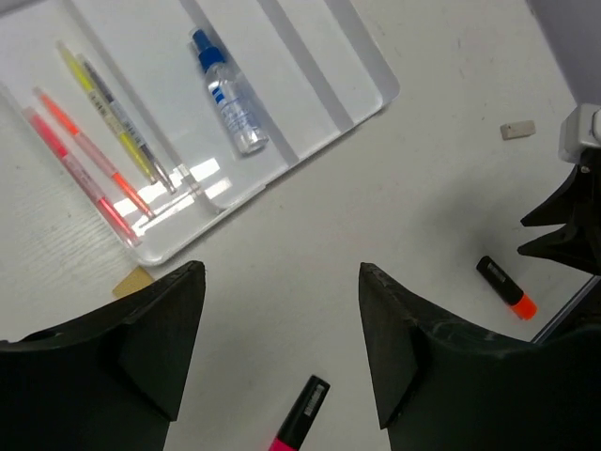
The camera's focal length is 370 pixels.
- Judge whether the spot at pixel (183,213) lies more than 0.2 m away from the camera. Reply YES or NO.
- YES
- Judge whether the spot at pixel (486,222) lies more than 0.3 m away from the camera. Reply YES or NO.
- YES
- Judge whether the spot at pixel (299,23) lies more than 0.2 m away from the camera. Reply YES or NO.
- YES
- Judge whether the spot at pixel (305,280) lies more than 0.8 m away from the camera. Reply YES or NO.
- NO
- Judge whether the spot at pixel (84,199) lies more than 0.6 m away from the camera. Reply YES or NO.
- NO
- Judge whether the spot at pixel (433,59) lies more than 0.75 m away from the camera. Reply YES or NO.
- NO
